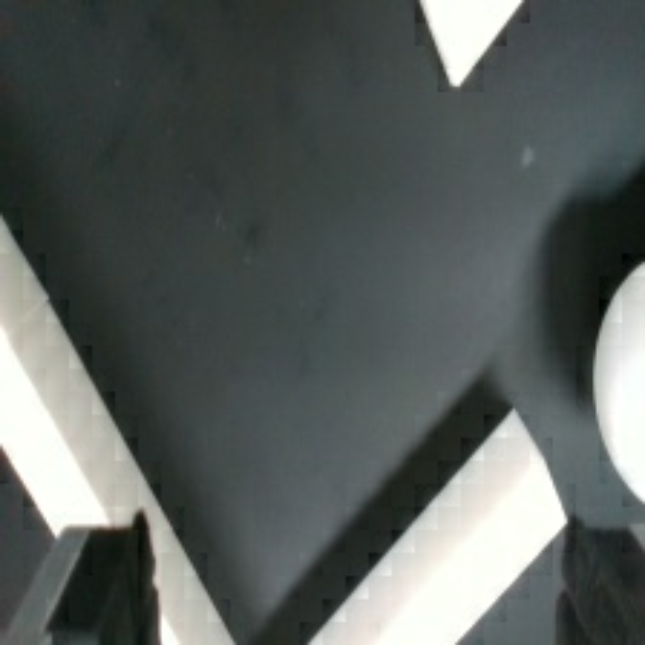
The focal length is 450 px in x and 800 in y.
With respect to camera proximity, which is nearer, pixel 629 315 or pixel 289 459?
pixel 629 315

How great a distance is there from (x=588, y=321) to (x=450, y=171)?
0.08m

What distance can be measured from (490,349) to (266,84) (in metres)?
0.12

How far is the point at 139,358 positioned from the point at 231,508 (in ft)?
0.19

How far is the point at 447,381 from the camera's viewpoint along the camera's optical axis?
21.3 centimetres

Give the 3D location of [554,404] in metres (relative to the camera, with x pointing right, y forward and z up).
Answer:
(0.108, 0.217, -0.023)

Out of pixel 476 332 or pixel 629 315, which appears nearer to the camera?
pixel 629 315

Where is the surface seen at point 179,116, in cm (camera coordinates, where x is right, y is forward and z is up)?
(-6.1, 18.9, 4.7)

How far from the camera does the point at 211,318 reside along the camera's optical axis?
20.4 cm

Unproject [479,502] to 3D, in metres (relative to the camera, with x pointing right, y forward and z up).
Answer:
(0.066, 0.198, -0.045)

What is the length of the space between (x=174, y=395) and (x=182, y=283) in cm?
3.1

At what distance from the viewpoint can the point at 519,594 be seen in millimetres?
234

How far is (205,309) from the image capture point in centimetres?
20.3

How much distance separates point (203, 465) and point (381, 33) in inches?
5.35

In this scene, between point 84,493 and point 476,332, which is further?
point 476,332

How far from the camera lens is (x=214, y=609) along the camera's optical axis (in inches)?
9.01

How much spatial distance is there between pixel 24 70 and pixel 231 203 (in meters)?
0.09

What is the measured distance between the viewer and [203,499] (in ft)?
0.72

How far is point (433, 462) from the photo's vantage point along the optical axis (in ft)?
0.72

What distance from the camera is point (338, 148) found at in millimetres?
194

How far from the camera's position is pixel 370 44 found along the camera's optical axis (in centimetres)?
18.7
